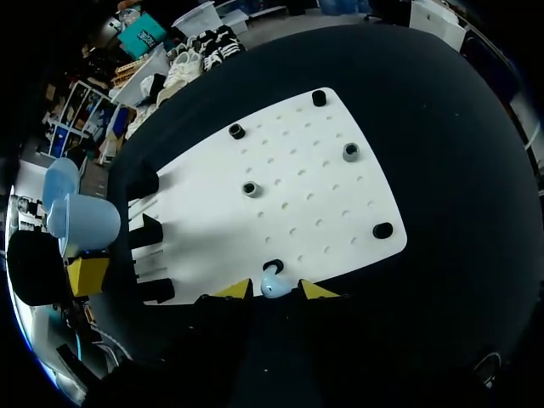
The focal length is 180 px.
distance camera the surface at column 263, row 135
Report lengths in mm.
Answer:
147 mm.
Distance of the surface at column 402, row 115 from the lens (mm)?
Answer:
120 mm.
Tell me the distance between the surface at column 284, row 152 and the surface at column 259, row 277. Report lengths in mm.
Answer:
101 mm.
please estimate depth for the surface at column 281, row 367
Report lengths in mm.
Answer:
122 mm.
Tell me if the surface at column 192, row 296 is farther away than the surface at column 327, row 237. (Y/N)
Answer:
Y.
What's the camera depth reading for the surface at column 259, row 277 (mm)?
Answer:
131 mm.
